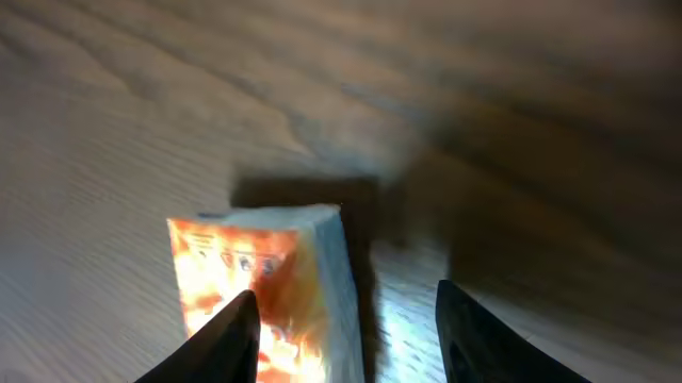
(1) Move the end effector until it points at the snack bag at column 269, row 250 — how far in each direction, sideways and vertical? Use inches.
Solution: 0.7 inches left, then 0.7 inches up
